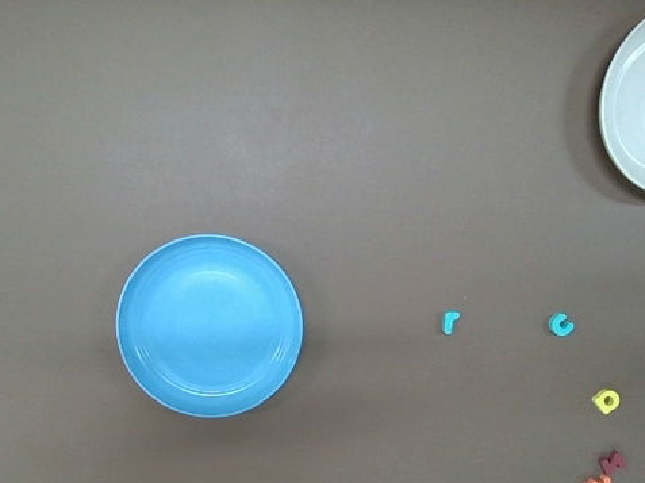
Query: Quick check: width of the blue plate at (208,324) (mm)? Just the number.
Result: 199
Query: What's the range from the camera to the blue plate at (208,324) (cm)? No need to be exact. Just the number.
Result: 57
